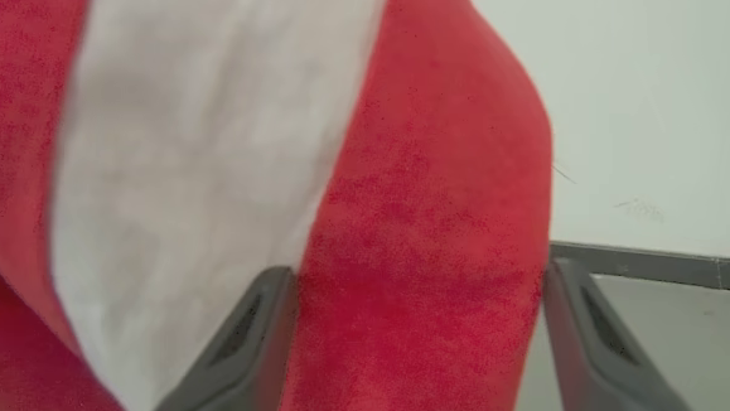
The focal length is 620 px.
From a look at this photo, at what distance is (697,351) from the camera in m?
0.584

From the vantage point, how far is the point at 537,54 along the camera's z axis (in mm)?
577

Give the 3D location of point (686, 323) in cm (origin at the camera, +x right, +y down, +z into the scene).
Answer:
(32.7, 11.9, 61.4)

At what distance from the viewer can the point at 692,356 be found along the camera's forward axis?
1.916 ft

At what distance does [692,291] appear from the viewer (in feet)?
2.096

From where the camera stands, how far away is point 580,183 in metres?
0.653

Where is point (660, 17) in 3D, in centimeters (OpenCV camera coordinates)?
(22.6, -14.4, 48.1)

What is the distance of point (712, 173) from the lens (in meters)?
0.542

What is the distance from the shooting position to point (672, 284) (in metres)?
0.657

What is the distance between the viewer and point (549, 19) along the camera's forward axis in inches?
21.46

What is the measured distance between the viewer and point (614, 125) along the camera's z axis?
57.5 centimetres
